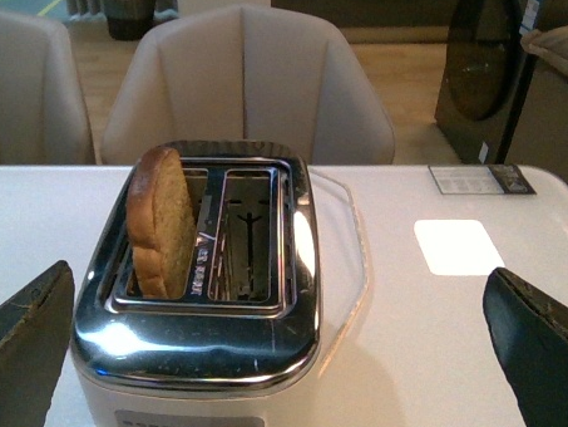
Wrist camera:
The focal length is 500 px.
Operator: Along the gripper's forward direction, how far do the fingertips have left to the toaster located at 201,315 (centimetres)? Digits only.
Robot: 13.1
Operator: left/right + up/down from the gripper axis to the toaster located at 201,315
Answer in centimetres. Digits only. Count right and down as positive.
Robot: -2.9, 14.7
